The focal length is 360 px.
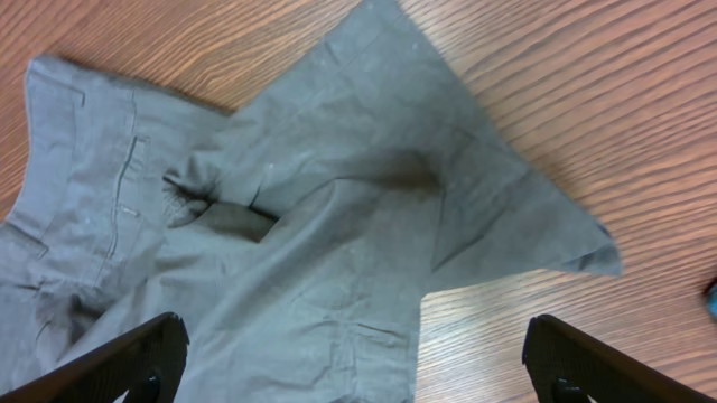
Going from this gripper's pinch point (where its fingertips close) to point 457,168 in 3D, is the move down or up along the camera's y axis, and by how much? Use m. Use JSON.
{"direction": "up", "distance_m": 0.059}

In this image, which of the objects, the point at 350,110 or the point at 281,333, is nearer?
the point at 350,110

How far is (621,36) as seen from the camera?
9.45 inches

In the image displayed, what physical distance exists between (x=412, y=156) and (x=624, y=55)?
15.6 centimetres

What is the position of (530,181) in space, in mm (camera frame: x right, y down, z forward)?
(124, -13, 257)

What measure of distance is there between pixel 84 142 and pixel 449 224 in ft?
1.094

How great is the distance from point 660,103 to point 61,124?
48.0cm

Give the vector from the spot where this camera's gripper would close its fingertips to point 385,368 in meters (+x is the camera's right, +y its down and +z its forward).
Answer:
(0.029, 0.125, 0.249)

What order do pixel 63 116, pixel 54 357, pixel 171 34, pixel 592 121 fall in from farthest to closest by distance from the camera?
1. pixel 54 357
2. pixel 63 116
3. pixel 171 34
4. pixel 592 121

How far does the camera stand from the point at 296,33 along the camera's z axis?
27.7 cm

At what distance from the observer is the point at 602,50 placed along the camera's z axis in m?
0.244

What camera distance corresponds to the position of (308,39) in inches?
10.89

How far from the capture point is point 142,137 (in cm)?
31.8

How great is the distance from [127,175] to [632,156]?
16.39 inches

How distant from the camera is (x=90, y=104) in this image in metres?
0.308

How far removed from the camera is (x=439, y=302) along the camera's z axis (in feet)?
1.037

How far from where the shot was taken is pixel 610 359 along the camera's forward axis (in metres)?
0.067

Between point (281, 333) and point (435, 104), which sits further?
point (281, 333)

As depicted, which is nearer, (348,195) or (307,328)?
(348,195)

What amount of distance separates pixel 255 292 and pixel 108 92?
21.2 centimetres

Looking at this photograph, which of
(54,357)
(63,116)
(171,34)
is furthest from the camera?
(54,357)

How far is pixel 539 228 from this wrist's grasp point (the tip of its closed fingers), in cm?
19.9

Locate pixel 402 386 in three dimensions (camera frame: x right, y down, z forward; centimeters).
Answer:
(4.5, 17.9, 34.6)

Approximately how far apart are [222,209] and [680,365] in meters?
0.400

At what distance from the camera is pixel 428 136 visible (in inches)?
10.99

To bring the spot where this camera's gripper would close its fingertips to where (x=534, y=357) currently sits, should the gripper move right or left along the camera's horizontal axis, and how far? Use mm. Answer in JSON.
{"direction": "right", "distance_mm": 46}

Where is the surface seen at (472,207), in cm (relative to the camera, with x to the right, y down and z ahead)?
(9.1, 0.6, 28.3)
